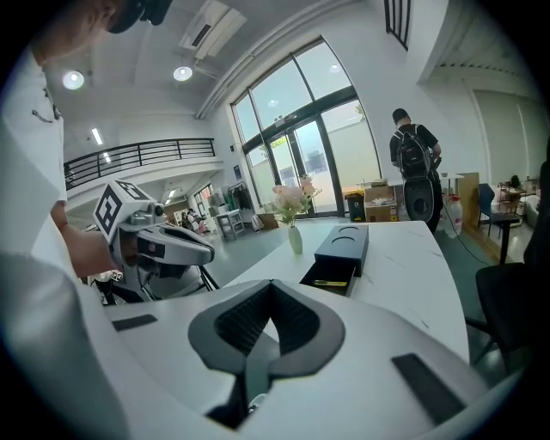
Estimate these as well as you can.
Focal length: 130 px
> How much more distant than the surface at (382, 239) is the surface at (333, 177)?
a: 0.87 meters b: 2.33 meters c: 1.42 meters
b
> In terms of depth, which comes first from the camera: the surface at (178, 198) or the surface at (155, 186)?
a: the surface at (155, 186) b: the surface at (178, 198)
a
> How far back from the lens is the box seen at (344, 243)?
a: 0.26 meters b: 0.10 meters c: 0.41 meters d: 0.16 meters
c
